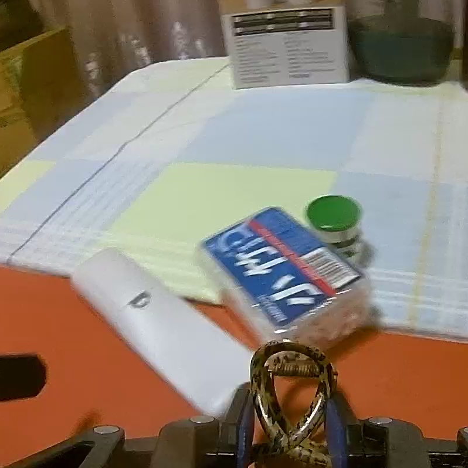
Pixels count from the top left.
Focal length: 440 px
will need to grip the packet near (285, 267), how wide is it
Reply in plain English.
For the packet near (285, 267), the width is 5.5 cm.

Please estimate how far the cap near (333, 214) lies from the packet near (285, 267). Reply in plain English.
Taking depth into account, the cap near (333, 214) and the packet near (285, 267) are 4.6 cm apart.

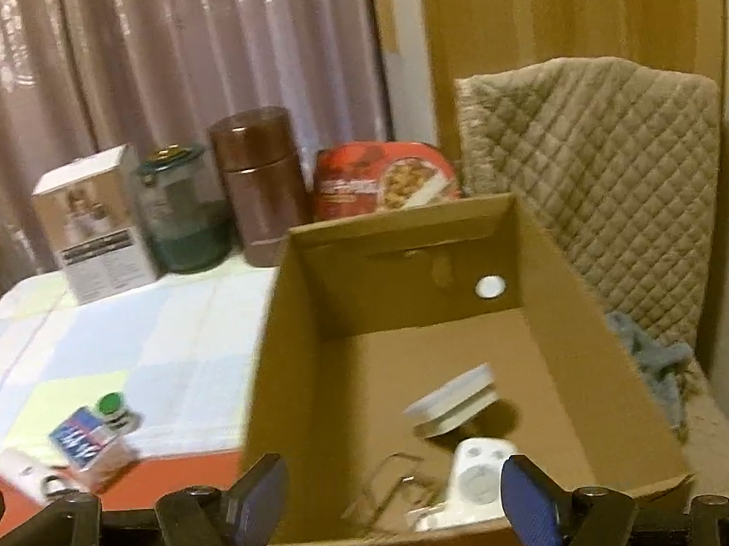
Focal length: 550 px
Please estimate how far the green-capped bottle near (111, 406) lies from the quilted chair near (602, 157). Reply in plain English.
Taking depth into account, the green-capped bottle near (111, 406) and the quilted chair near (602, 157) are 70.7 cm apart.

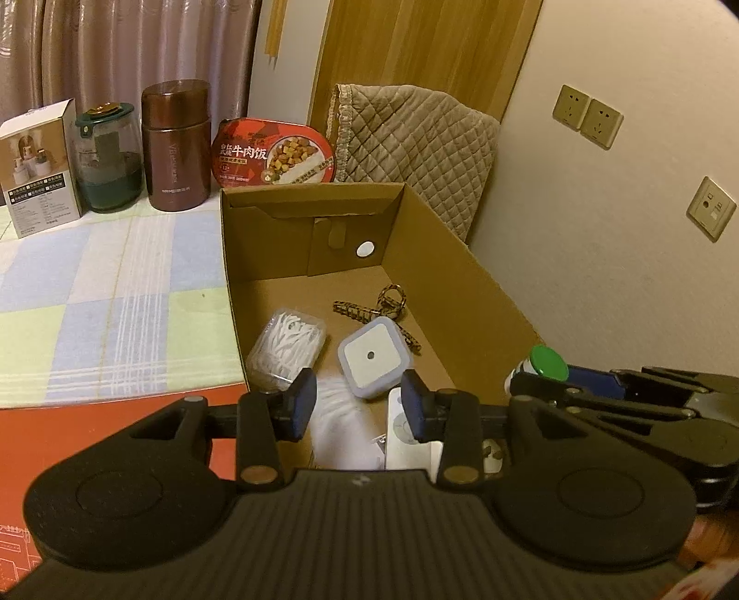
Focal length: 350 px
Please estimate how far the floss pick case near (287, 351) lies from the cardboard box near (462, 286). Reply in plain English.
Taking depth into account, the floss pick case near (287, 351) and the cardboard box near (462, 286) are 18.0 cm apart.

